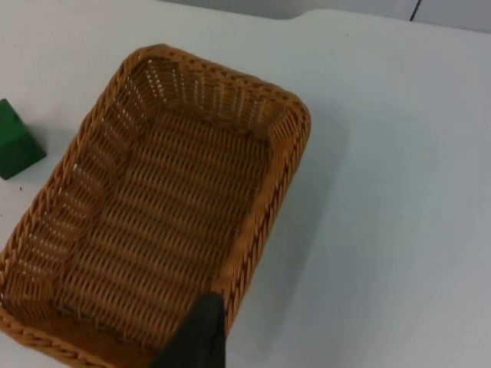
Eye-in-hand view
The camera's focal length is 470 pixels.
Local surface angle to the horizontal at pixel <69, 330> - 72°
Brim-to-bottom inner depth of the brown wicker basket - 56 mm
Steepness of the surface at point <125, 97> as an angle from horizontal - 75°
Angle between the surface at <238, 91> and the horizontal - 73°
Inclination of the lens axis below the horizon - 66°
